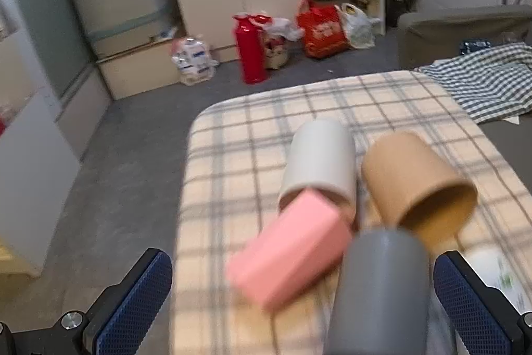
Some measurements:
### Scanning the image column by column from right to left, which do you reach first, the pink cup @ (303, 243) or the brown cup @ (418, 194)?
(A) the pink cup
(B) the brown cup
B

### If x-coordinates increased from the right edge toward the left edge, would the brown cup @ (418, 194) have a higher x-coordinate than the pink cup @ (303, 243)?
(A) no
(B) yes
A

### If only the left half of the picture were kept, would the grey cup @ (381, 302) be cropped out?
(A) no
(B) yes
B

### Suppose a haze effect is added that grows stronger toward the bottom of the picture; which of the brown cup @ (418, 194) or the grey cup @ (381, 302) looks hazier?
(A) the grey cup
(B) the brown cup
A

